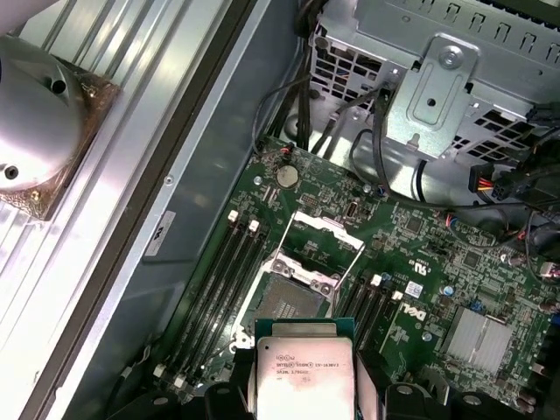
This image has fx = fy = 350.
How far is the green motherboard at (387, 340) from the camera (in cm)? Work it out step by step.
True size: about 29.9 cm
Edge pixels: (201, 256), (515, 398)
Size in the image = sqrt((515 - 201)^2 + (398 - 256)^2) = 345 px
Depth = focal length * true size / size in the image = 350 * 29.9 / 345 = 30.3 cm
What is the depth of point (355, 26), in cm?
25.2
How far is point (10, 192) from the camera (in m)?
0.348
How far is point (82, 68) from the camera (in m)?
0.371
